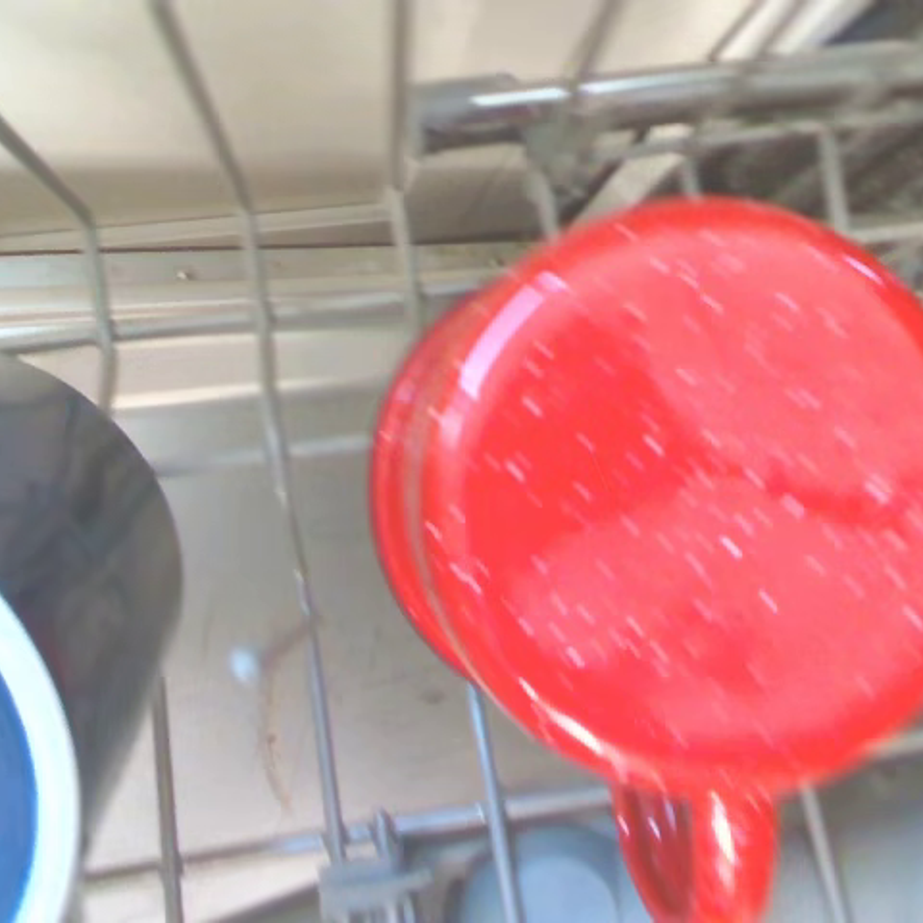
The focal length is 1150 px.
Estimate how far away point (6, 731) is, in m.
0.139
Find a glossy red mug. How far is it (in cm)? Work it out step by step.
Location: (681, 475)
Opposite edges: (511, 273), (887, 731)
Size in the image = √((887 - 511)² + (731 - 273)²) = 593 px
Real size ≈ 8.0 cm
Distance from the camera = focal length × real size / size in the image = 1150 × 8.0 / 593 = 15.5 cm
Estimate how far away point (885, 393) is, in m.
0.158
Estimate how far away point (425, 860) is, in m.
0.235
